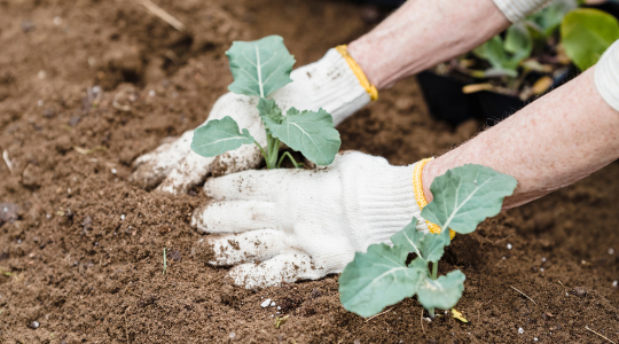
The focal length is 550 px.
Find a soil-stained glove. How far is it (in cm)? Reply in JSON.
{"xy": [300, 93], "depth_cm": 50.1}
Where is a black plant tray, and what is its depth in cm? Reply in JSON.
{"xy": [473, 102], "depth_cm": 66.1}
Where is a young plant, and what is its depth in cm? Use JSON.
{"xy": [417, 276], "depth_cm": 37.6}
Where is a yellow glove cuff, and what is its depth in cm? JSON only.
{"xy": [422, 196], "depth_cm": 42.2}
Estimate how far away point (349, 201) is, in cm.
43.5
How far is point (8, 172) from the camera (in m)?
0.529
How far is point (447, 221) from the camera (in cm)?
39.0
